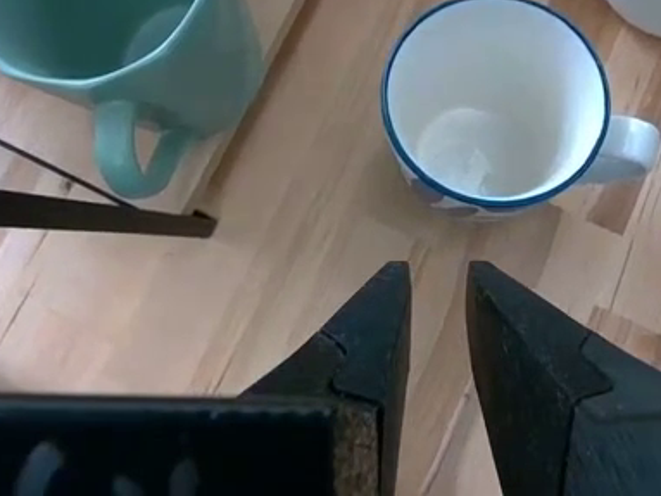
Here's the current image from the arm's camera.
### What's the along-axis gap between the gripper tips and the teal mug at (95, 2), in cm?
15.7 cm

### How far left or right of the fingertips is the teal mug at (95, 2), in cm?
13.9 cm to the left

